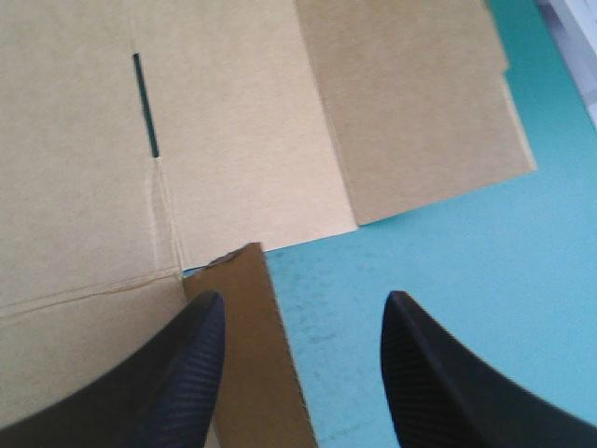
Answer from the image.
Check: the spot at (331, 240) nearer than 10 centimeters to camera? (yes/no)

no

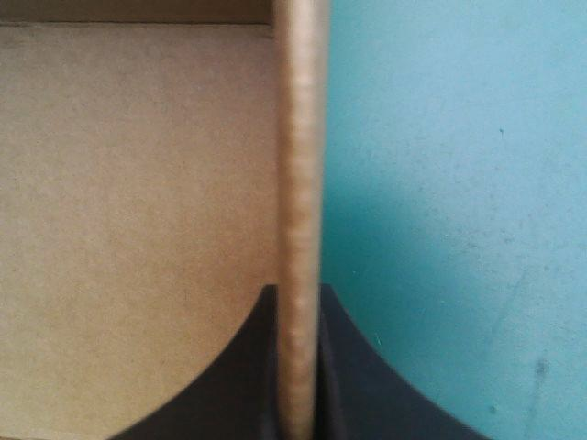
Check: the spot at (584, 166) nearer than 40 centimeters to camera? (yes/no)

yes

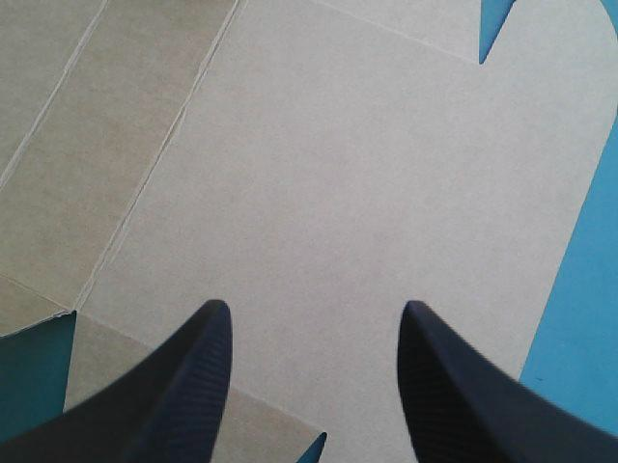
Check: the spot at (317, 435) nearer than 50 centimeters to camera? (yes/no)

yes

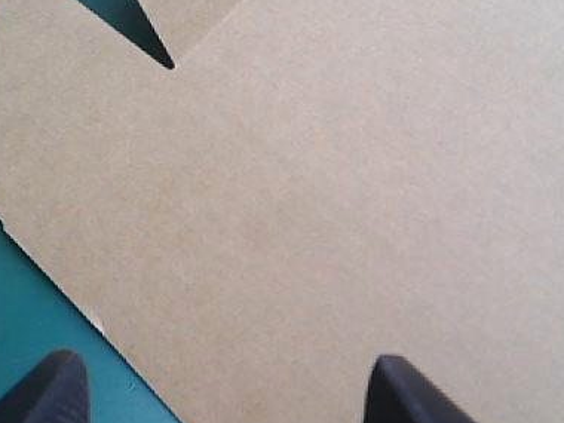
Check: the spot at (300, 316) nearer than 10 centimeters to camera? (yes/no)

no

